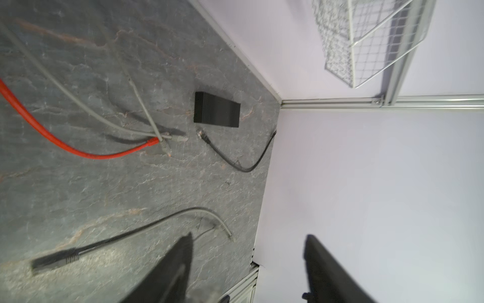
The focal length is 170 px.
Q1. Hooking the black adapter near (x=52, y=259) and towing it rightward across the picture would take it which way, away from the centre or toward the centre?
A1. toward the centre

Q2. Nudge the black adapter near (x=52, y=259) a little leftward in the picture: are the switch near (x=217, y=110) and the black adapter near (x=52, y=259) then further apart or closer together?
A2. further apart

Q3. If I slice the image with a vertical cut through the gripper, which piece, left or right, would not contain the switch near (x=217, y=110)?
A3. right

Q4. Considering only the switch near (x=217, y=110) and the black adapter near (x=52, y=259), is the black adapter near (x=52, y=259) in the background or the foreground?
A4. the foreground

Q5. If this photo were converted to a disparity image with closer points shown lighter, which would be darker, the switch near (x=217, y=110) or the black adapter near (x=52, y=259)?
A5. the switch

